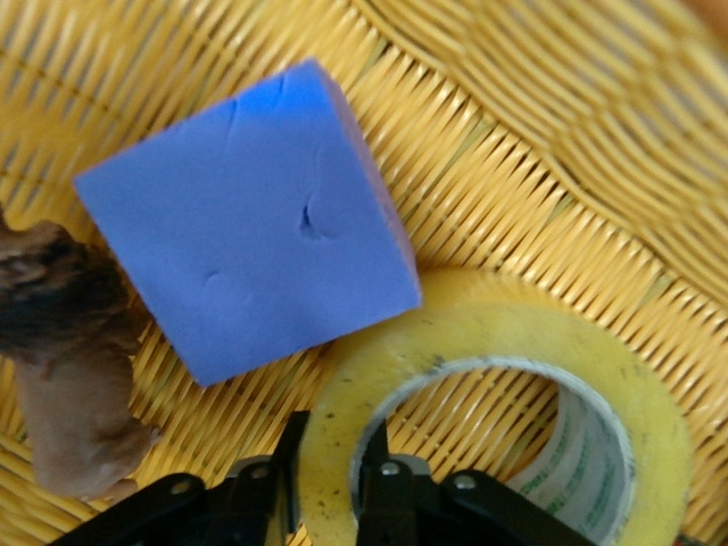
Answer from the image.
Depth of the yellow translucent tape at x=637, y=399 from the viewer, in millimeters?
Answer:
113 mm
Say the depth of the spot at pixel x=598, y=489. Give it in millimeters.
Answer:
132 mm
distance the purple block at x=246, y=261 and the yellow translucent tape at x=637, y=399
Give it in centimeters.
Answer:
10.4 cm
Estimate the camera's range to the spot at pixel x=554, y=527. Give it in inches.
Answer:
3.6 in
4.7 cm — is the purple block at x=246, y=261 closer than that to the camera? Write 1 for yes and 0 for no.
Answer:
0
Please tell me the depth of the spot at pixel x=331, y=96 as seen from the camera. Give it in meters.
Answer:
0.095 m
